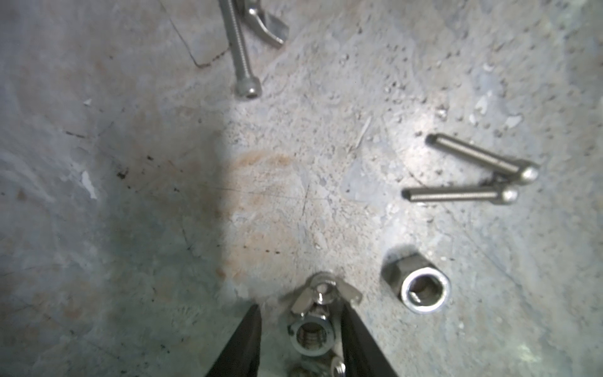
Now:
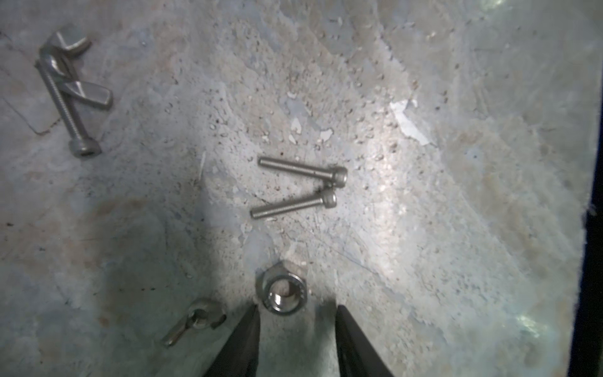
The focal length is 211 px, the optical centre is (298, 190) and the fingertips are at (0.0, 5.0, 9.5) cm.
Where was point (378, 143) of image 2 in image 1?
[572, 141]
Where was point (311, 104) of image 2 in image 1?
[507, 82]
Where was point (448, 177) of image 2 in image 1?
out of view
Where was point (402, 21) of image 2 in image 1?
out of view
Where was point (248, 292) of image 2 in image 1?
[374, 276]
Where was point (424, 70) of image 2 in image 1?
out of view
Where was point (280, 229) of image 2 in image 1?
[428, 217]
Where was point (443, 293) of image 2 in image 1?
[587, 322]
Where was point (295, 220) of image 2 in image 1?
[447, 211]
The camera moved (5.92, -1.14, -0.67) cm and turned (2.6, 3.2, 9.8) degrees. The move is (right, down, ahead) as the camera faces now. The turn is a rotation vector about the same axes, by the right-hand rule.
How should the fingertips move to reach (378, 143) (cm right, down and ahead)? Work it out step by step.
In image 1: (572, 141)
Lens distortion: small
With the camera's turn undone = (572, 141) rotated by (-2.6, -3.2, -9.8) degrees = (529, 113)
Shift in x = 529 - 378 = 151 px
Pixels from centre = 529 - 298 = 231 px
Depth = (focal length * move right - pixels from centre * move ahead) / shift = (211 * 5.92 - 231 * (-0.67)) / 151 = (1249.12 - (-154.77)) / 151 = 1403.89 / 151 = 9.3 cm
Right of the camera: about 3.5 cm
Down from the camera: about -1.9 cm
Offset = (right, down, depth) - fingertips = (3.5, -1.9, 9.3) - (0.0, 5.0, 9.5) = (3.5, -6.9, -0.2) cm
Between the fingers? no
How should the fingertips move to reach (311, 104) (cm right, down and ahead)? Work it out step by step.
In image 1: (507, 82)
Lens distortion: small
With the camera's turn undone = (507, 82) rotated by (-2.6, -3.2, -9.8) degrees = (462, 68)
Shift in x = 462 - 311 = 151 px
Pixels from centre = 462 - 298 = 164 px
Depth = (focal length * move right - pixels from centre * move ahead) / shift = (211 * 5.92 - 164 * (-0.67)) / 151 = (1249.12 - (-109.88)) / 151 = 1359 / 151 = 9.0 cm
Right of the camera: about 0.5 cm
Down from the camera: about -3.4 cm
Offset = (right, down, depth) - fingertips = (0.5, -3.4, 9.0) - (0.0, 5.0, 9.5) = (0.5, -8.4, -0.5) cm
Between the fingers? no
